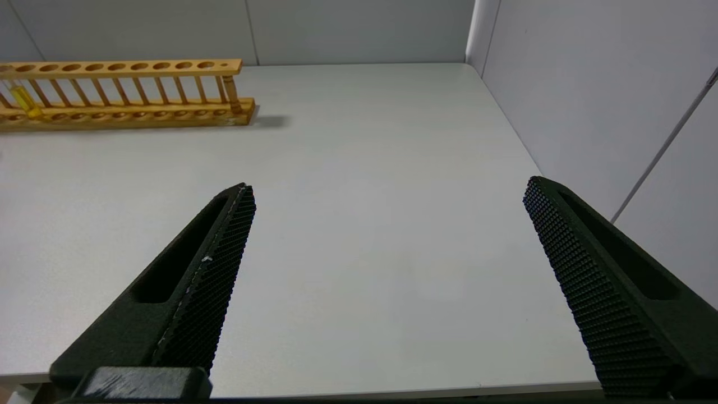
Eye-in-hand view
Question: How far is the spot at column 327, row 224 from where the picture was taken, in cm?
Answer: 38.2

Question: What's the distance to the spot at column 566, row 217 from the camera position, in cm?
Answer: 9.9

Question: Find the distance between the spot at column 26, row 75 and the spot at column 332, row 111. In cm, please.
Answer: 42.1

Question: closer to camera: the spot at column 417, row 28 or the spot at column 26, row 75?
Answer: spot at column 26, row 75

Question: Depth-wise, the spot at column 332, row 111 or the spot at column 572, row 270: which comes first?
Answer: spot at column 572, row 270

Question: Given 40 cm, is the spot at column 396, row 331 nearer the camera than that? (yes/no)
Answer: yes

